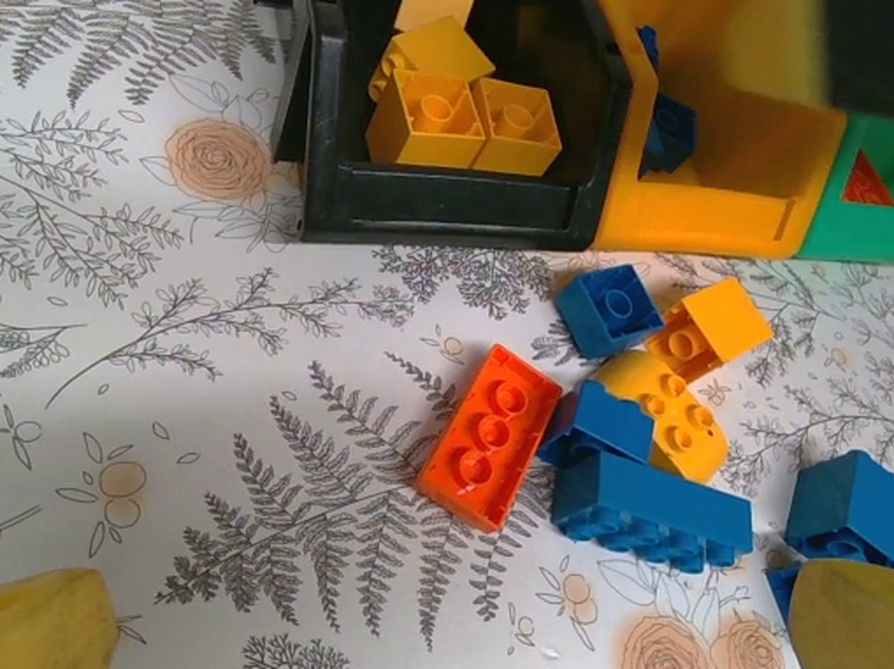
Relative to the gripper's fingertips, which is closer, the green bin @ (889, 239) or the black bin @ (450, 213)?
black bin
Which is closer to the tips of the gripper's fingers, the orange-yellow bin @ (713, 213) or the loose legos @ (643, 432)?
loose legos
